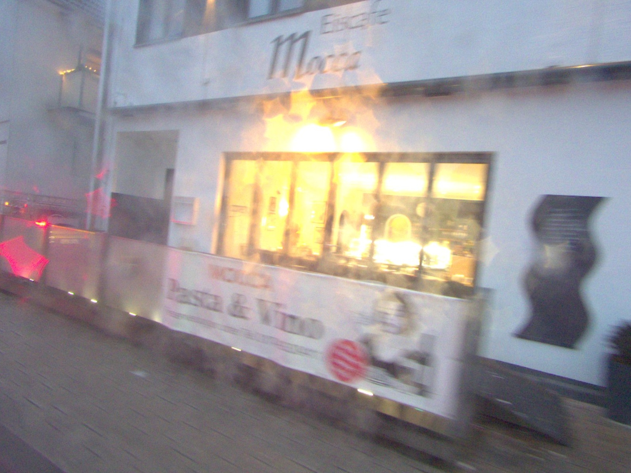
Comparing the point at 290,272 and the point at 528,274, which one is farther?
the point at 528,274

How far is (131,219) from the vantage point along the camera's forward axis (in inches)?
341

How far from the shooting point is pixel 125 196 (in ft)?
27.8

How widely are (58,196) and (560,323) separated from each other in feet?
44.6

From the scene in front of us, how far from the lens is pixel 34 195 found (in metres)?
11.7

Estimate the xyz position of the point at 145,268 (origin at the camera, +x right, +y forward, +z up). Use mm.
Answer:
(-1889, 4252, -341)

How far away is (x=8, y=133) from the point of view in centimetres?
1109

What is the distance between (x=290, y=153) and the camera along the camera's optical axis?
6140mm

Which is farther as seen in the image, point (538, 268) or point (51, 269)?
point (51, 269)

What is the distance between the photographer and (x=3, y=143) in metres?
11.3

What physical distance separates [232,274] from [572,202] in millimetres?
3677

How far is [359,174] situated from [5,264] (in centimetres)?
768

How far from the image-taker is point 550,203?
4398 millimetres

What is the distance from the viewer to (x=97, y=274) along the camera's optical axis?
4747mm

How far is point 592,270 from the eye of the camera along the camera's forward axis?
4.18 m

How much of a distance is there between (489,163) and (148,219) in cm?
735

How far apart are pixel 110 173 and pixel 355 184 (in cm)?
678

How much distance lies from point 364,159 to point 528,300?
2.70 m

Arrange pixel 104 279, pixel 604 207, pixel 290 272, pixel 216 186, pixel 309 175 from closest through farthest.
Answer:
1. pixel 290 272
2. pixel 604 207
3. pixel 104 279
4. pixel 216 186
5. pixel 309 175

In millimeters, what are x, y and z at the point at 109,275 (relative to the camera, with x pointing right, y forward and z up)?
(-2573, 4761, -462)

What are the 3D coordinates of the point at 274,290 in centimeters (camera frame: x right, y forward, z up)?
(-36, 336, -45)

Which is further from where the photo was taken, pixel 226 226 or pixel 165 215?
pixel 165 215

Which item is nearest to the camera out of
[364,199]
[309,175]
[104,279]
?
[104,279]
